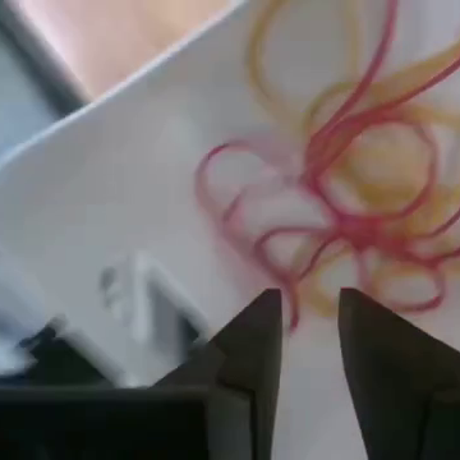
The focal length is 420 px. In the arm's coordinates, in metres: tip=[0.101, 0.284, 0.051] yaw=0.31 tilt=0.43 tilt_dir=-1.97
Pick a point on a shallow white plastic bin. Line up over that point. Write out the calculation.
Shallow white plastic bin: pixel (81, 208)
Spot straight below the gripper: (346, 187)
Offset right in the image: about -0.069 m
Offset up in the image: about 0.014 m, ignoring height (the point only appears below the landing spot because of the viewpoint)
Image right, in the arm's axes = (cos(yaw), sin(yaw)) = (cos(0.31), sin(0.31)) = (0.952, 0.305)
Image up, in the arm's axes = (-sin(yaw), cos(yaw)) = (-0.305, 0.952)
Move = offset right * image right + offset up * image up = -0.069 * (0.952, 0.305) + 0.014 * (-0.305, 0.952) = (-0.070, -0.008) m
Goal = tip + move = (0.101, 0.284) + (-0.070, -0.008) = (0.031, 0.276) m
Length of the move = sqrt((-0.070)^2 + (-0.008)^2) = 0.070 m
Lined up to begin with (within 0.02 m)? 0.070 >= 0.02, so no
